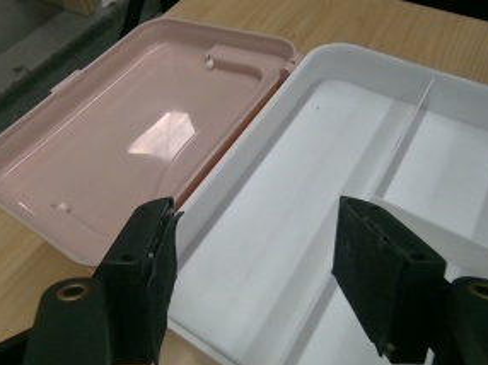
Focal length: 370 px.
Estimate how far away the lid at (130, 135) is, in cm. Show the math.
Actual span ≈ 21.5 cm
Endpoints: (25, 223), (252, 34)
Span in pixels = sqrt((252 - 25)^2 + (223 - 34)^2) = 295 px
Distance from the camera = focal length * actual span / span in pixels = 370 * 21.5 / 295 = 27.0 cm
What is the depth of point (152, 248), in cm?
7.9
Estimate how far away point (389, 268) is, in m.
0.074
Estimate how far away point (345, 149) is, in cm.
23.6
